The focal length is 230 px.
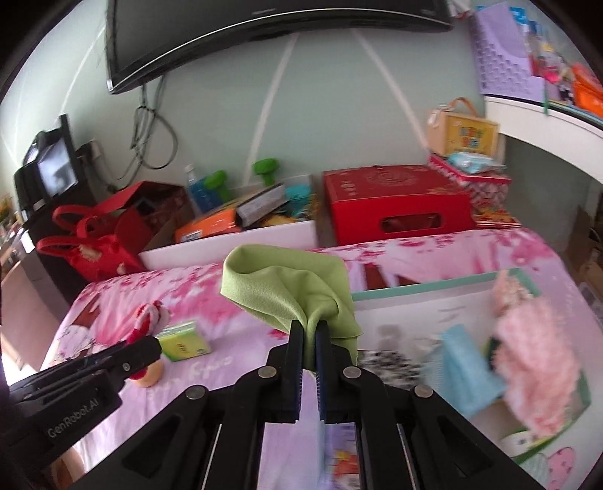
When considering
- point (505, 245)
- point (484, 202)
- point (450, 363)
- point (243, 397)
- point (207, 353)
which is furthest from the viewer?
point (484, 202)

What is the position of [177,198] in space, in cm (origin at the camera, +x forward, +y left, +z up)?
(62.5, 40.1, 21.1)

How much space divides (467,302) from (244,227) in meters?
0.384

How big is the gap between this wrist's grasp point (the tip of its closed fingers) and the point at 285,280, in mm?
31

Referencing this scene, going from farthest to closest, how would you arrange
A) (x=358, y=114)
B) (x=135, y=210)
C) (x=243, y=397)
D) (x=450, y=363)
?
(x=358, y=114), (x=135, y=210), (x=450, y=363), (x=243, y=397)

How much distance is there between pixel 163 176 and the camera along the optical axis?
2.078 feet

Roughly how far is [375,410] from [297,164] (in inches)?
26.55

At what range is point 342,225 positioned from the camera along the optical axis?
452 millimetres

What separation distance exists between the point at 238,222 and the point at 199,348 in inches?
9.29

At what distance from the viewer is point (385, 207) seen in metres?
0.440

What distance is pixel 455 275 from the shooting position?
0.287 m

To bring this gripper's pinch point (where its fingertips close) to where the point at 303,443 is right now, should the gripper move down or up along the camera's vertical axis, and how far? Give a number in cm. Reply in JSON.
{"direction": "down", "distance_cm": 12.3}

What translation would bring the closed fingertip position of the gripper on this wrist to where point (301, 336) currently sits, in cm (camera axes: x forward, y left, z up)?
(-2.5, 0.3, 0.4)

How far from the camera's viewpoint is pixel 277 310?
0.125 m

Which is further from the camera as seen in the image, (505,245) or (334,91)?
(334,91)

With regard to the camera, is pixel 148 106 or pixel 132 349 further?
pixel 148 106

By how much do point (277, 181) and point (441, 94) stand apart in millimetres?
596

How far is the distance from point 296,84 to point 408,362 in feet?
2.194

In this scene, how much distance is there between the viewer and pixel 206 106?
1.677 ft

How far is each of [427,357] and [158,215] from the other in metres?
0.665

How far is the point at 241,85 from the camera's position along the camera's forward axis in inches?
19.07

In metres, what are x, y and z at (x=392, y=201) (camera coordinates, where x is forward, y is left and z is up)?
(0.435, -0.176, 0.132)

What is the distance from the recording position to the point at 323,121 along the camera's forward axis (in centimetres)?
56.0

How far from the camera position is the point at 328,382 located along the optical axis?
74 millimetres

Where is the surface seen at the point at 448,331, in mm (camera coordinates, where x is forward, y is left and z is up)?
(185, -136, -62)

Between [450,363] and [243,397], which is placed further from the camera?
[450,363]

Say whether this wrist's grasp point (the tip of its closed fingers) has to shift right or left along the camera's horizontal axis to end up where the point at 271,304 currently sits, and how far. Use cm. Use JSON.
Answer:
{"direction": "left", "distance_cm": 2.0}
